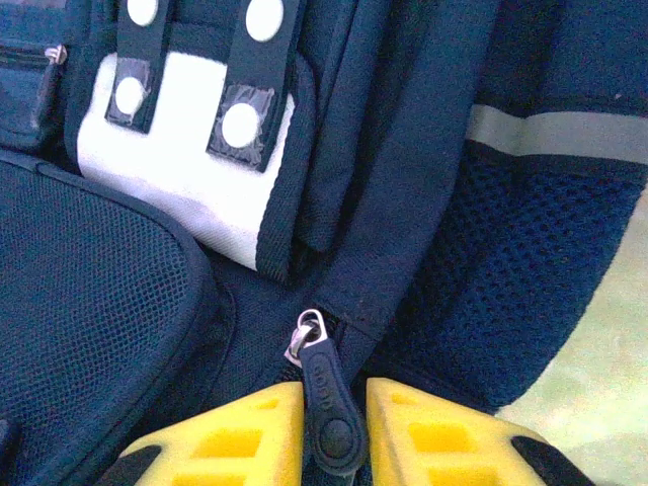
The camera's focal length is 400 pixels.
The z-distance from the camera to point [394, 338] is 0.116 m.
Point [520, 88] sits 0.112 m from the camera.
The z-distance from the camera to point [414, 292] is 0.117 m.
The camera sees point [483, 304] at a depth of 0.105 m.
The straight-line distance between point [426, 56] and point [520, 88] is 0.030 m.
